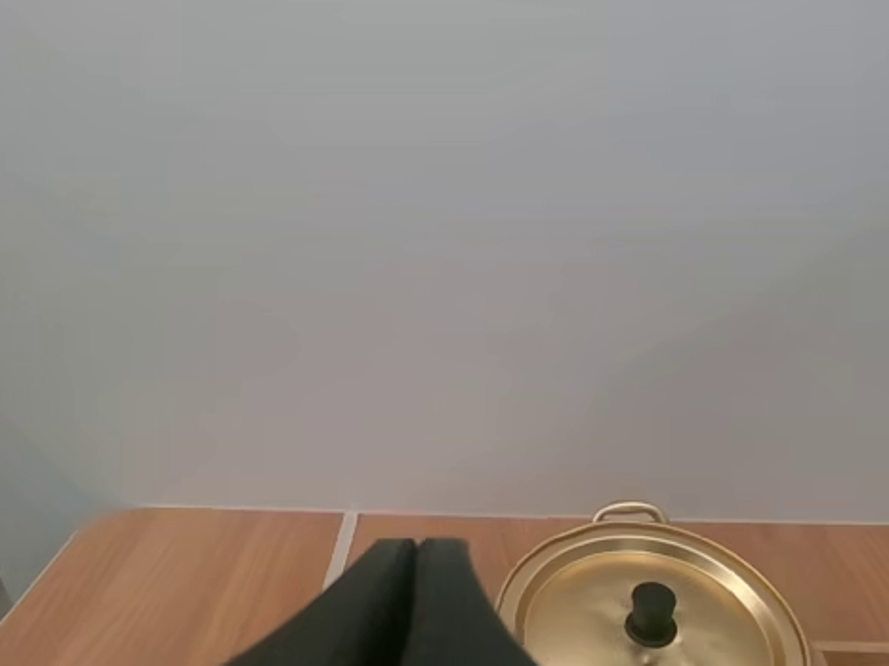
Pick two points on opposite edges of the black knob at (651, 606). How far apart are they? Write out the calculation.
Real span ≈ 3.3 cm
Edges: (651, 582), (651, 645)
Apparent span = 645 - 582 = 63 px
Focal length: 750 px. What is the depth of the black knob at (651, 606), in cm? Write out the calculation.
Depth = focal length * real span / apparent span = 750 * 3.3 / 63 = 39.3 cm
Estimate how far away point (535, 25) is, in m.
0.437
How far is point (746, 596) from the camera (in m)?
0.431
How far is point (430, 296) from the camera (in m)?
0.524
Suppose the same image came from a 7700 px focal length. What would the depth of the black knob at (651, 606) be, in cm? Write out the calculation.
Depth = focal length * real span / apparent span = 7700 * 3.3 / 63 = 403.3 cm
